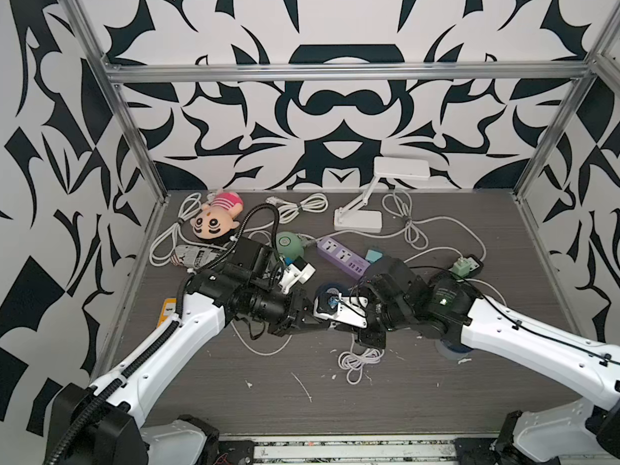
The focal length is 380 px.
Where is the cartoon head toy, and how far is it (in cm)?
(220, 211), 106.8 cm
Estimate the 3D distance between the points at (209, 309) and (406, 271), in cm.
29.1
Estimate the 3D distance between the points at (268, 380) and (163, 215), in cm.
64.0
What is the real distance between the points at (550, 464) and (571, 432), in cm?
30.7
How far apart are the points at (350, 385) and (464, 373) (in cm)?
27.0
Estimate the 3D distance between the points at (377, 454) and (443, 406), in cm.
17.9
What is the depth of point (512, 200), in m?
1.222
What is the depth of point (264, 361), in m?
0.886
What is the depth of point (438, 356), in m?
0.889
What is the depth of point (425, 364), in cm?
87.7
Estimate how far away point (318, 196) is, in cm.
115.7
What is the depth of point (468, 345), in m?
0.514
